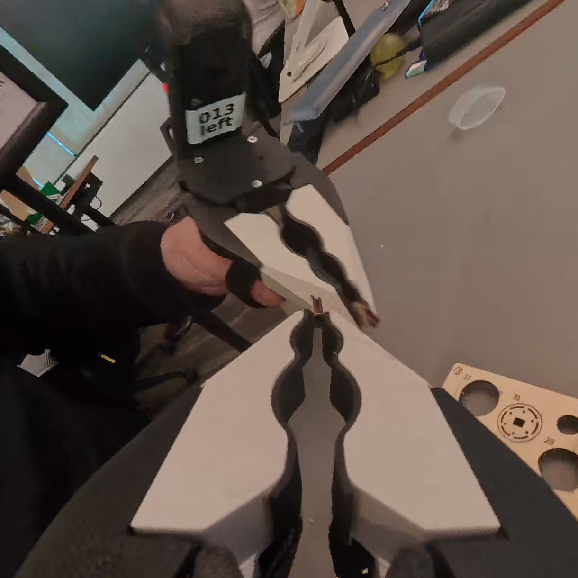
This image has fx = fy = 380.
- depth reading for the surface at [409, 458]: 7.0 centimetres
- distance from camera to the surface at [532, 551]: 5.2 centimetres
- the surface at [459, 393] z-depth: 20.1 centimetres
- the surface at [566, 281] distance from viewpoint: 21.2 centimetres
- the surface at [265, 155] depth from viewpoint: 27.3 centimetres
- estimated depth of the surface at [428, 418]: 8.0 centimetres
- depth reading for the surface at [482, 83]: 40.3 centimetres
